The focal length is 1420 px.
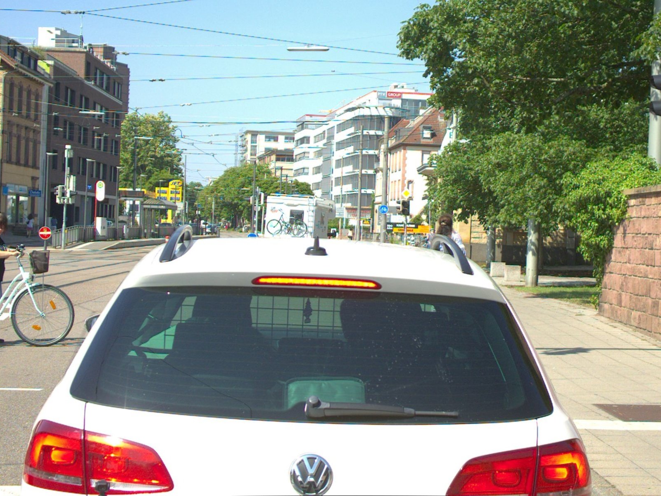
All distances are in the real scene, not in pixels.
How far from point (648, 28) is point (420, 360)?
23.8 meters

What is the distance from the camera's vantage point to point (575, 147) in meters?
37.7

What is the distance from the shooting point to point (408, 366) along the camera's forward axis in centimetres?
383

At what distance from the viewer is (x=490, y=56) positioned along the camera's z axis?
1002 inches

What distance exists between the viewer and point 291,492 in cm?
358

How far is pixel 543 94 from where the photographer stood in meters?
29.1

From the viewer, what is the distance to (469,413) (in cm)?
369

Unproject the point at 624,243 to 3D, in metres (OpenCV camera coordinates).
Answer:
(4.60, -0.07, 22.11)

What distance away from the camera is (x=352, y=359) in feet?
12.0

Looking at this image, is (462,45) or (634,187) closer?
(634,187)

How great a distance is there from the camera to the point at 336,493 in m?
3.51

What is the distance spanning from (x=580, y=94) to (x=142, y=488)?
84.8ft

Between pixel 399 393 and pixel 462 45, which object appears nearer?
pixel 399 393

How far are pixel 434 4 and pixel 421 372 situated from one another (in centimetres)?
2487

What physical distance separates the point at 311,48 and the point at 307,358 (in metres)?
54.9

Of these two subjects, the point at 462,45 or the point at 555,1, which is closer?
the point at 555,1

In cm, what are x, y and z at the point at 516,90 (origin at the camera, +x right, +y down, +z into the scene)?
(387, -326, 2946)

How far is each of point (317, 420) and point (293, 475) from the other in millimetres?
161

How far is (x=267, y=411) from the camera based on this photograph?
359cm

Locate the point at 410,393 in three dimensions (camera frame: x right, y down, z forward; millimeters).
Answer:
(213, 385, 3771)

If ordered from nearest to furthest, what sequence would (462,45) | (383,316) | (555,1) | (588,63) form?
(383,316) < (555,1) < (462,45) < (588,63)

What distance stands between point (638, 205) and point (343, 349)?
18.0 meters

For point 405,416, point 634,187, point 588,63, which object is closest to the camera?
point 405,416
